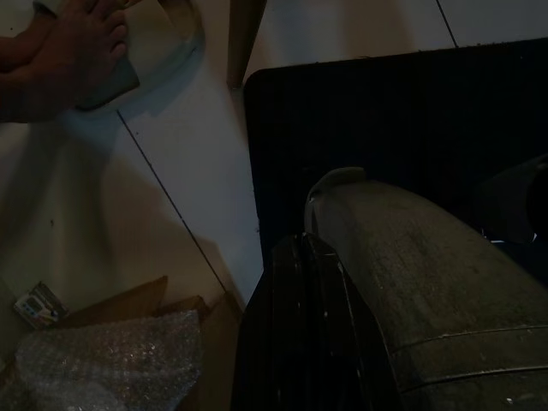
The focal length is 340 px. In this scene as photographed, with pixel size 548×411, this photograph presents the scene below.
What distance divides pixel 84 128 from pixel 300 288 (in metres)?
0.550

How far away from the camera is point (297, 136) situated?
1.862 ft

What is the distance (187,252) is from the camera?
22.32 inches

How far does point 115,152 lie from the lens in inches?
20.96

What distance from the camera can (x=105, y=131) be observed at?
52.4cm

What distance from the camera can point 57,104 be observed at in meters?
0.390

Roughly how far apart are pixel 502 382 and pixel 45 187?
599 mm

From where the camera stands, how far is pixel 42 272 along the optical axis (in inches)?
20.73

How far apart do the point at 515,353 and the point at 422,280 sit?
30 mm

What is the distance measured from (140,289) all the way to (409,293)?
1.590 feet

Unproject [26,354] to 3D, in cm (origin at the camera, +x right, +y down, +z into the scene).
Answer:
(-22.2, 13.2, 30.3)

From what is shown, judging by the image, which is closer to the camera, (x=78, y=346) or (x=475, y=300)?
(x=475, y=300)

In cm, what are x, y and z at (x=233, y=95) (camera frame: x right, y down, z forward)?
(-6.6, -18.1, 55.0)

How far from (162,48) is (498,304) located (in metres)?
0.507

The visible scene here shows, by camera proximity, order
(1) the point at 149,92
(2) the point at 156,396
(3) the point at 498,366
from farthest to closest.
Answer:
(1) the point at 149,92 → (2) the point at 156,396 → (3) the point at 498,366

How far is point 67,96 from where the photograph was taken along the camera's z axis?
396mm

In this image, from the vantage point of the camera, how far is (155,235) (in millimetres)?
557

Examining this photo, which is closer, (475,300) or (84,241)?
(475,300)

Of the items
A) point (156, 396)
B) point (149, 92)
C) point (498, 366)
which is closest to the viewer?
point (498, 366)

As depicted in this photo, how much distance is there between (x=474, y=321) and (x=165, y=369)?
0.330 meters

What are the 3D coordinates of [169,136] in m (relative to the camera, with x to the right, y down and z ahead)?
(-0.171, -0.115, 0.552)

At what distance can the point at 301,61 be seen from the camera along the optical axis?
555mm

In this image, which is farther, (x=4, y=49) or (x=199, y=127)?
(x=199, y=127)
